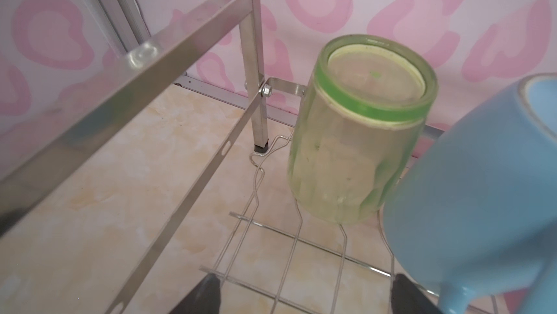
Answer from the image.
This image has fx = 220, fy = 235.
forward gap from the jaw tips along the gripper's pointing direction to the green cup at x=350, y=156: 0.043 metres
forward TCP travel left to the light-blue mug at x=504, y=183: 0.007 metres
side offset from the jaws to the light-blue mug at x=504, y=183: right: 0.076 metres
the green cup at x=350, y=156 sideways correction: right: 0.027 metres
